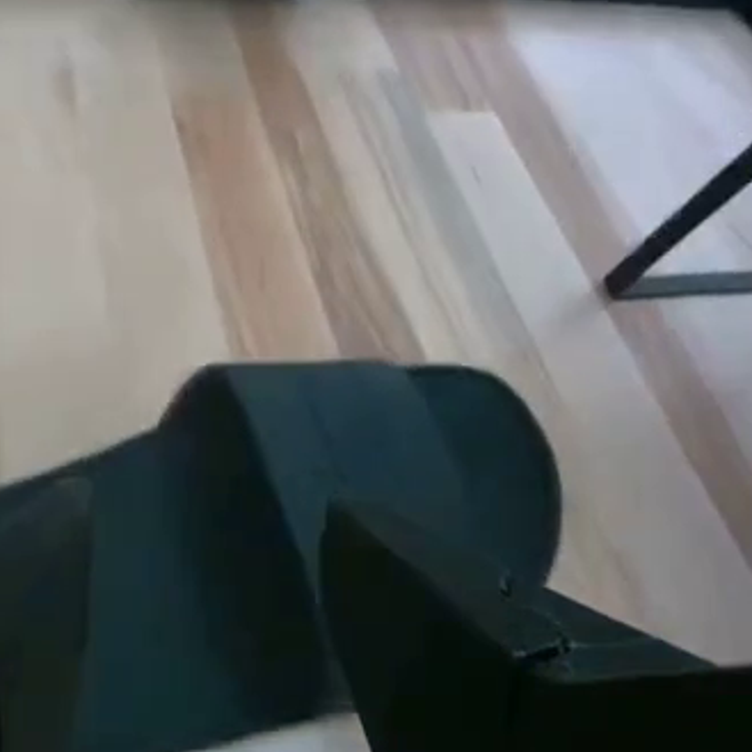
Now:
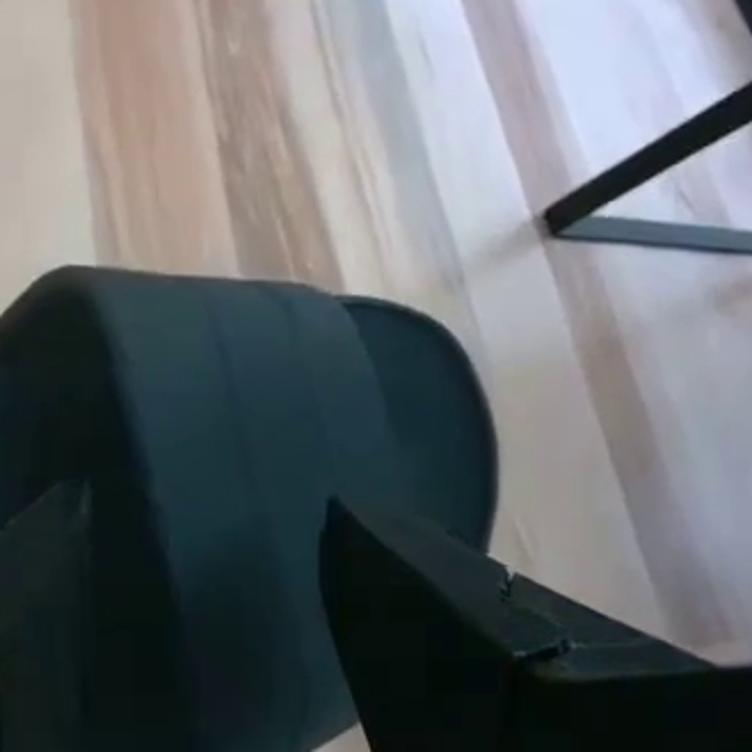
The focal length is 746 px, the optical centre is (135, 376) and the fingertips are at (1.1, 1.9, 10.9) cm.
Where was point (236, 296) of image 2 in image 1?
[322, 372]
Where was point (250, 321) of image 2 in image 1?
[337, 382]
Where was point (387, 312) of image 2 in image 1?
[453, 374]
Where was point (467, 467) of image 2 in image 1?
[531, 494]
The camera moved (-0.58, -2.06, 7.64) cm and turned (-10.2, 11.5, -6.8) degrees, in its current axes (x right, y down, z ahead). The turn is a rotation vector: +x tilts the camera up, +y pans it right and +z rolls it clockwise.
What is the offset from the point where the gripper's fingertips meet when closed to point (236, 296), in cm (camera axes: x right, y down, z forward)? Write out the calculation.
Same point in image 1: (322, 372)
Lens distortion: small
Without the rotation = (322, 372) rotated by (10.2, -11.5, 6.8) degrees = (177, 253)
Disparity in x = 177 - 236 = -59 px
Pixels from centre = 177 - 135 = 42 px
Depth = (focal length · move right - pixels from centre · move ahead) / disparity = (746 · (-0.58) - 42 · 7.64) / (-59) = (-432.68 - 320.88) / (-59) = -753.56 / (-59) = 12.8 cm
Right of the camera = (x - centre x) · depth / focal length = (236 - 135) · 12.8 / 746 = 1.7 cm
Down from the camera = (y - centre y) · depth / focal length = (296 - 376) · 12.8 / 746 = -1.4 cm
Offset = (right, down, depth) - fingertips = (1.7, -1.4, 12.8) - (1.1, 1.9, 10.9) = (0.6, -3.3, 1.9) cm
Between the fingers? no
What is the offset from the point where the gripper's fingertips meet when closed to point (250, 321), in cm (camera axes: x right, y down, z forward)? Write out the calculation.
Same point in image 1: (337, 382)
Lens distortion: small
Without the rotation = (337, 382) rotated by (10.2, -11.5, 6.8) degrees = (190, 265)
Disparity in x = 190 - 250 = -60 px
Pixels from centre = 190 - 135 = 55 px
Depth = (focal length · move right - pixels from centre · move ahead) / disparity = (746 · (-0.58) - 55 · 7.64) / (-60) = (-432.68 - 420.2) / (-60) = -852.88 / (-60) = 14.2 cm
Right of the camera = (x - centre x) · depth / focal length = (250 - 135) · 14.2 / 746 = 2.2 cm
Down from the camera = (y - centre y) · depth / focal length = (321 - 376) · 14.2 / 746 = -1.0 cm
Offset = (right, down, depth) - fingertips = (2.2, -1.0, 14.2) - (1.1, 1.9, 10.9) = (1.1, -2.9, 3.3) cm
Between the fingers? no
